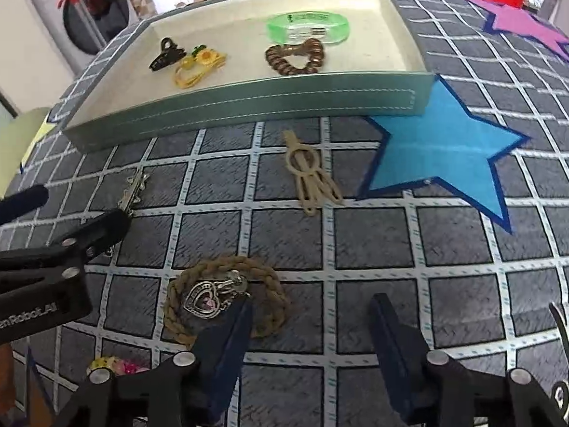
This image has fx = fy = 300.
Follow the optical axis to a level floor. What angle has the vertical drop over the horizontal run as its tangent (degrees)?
59
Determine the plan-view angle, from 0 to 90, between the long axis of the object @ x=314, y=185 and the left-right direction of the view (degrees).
69
